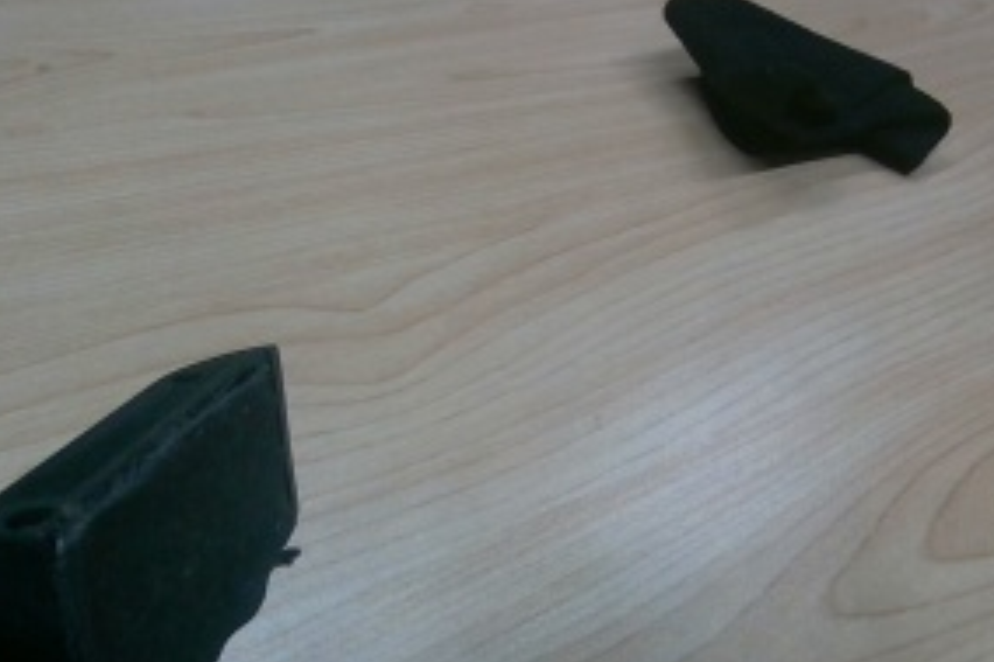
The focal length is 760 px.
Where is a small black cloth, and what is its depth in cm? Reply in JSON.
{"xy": [810, 99], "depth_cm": 23.8}
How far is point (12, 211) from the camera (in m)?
0.201
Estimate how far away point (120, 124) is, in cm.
23.6
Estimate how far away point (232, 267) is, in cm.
19.5
